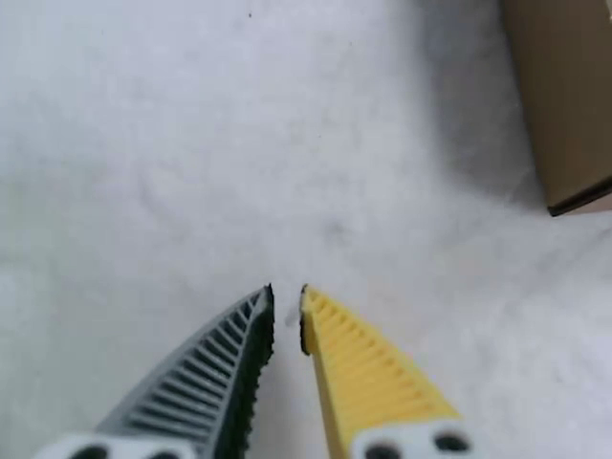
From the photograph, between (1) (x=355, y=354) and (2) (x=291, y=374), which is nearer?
(1) (x=355, y=354)

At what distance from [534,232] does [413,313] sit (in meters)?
0.054

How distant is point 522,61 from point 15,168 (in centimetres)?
20.5

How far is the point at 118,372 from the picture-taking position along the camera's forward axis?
0.506ft

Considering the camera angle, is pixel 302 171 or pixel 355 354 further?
pixel 302 171

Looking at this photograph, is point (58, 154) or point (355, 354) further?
point (58, 154)

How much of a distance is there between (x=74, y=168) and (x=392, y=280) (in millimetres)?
134

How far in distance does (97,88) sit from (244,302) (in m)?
0.120

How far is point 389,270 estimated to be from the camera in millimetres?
160

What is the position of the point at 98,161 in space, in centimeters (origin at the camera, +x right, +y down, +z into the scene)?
(-8.3, -2.8, 17.5)

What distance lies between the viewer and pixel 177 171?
173 millimetres

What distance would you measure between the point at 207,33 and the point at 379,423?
0.166 m

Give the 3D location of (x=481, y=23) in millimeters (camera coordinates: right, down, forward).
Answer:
(73, -86, 180)

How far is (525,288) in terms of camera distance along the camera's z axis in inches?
6.15

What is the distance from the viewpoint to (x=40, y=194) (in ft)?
0.567

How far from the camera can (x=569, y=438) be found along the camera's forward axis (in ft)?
0.463

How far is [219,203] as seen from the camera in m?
0.169

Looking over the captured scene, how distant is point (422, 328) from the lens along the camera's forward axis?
0.507ft

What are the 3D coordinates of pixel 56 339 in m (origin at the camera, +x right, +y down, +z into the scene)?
(-0.091, 0.040, 0.159)

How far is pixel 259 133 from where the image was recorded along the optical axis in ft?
0.578

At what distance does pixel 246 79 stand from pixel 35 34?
0.096m
